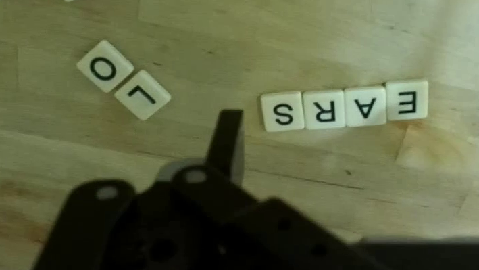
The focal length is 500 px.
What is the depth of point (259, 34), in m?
0.21
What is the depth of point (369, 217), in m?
0.26
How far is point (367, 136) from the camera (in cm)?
23.6
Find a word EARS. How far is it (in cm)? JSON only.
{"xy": [324, 109], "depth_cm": 22.6}
